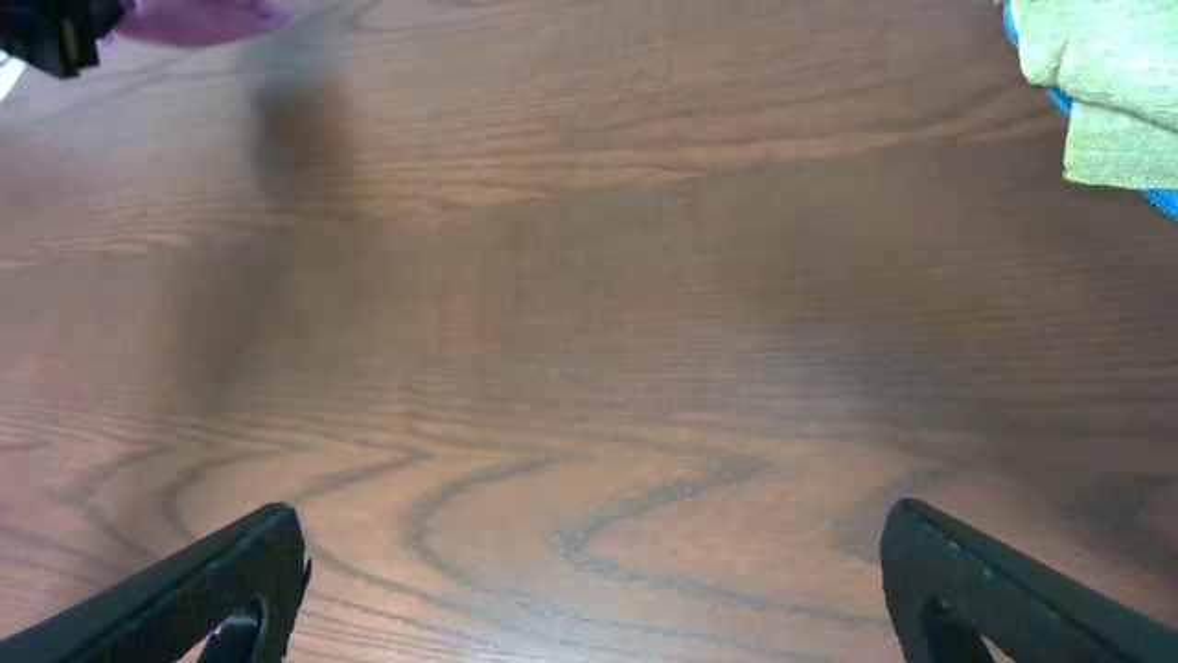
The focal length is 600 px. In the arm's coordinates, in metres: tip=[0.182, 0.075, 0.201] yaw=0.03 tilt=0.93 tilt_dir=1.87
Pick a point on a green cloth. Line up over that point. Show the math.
Green cloth: pixel (1097, 45)
Where the gripper would land: (740, 596)
Offset right in the image: about 0.196 m
Offset up in the image: about 0.237 m
Image right, in the arm's axes = (cos(yaw), sin(yaw)) = (cos(0.03), sin(0.03)) = (1.000, 0.030)
Image up, in the arm's axes = (-sin(yaw), cos(yaw)) = (-0.030, 1.000)
Move = offset right * image right + offset up * image up = 0.196 * (1.000, 0.030) + 0.237 * (-0.030, 1.000) = (0.189, 0.243) m
Goal = tip + move = (0.182, 0.075) + (0.189, 0.243) = (0.371, 0.318) m
Distance to move = sqrt(0.189^2 + 0.243^2) = 0.308 m
Lined up already (within 0.02 m)? 0.308 >= 0.02, so no
